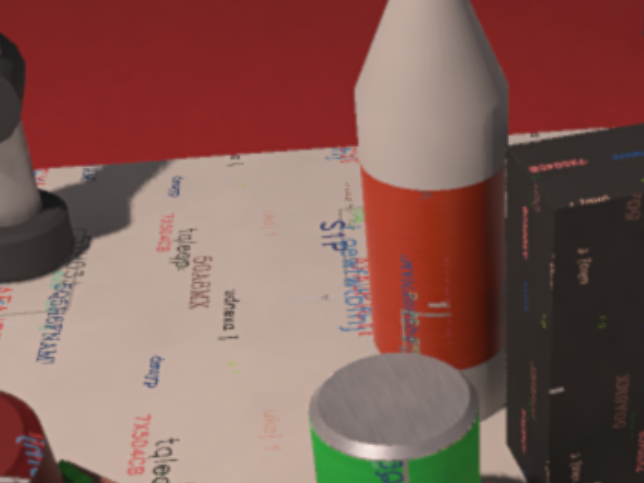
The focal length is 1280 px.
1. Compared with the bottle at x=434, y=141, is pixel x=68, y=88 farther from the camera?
Yes.
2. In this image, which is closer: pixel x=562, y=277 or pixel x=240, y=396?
Pixel x=562, y=277.
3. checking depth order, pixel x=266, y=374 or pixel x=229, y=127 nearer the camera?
Pixel x=266, y=374.
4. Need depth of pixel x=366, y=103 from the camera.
~24.5 in.
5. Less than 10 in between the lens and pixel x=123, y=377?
No.
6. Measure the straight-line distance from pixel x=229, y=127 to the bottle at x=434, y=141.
~82.4 in.
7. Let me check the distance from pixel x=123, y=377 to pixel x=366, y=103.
~9.8 in.
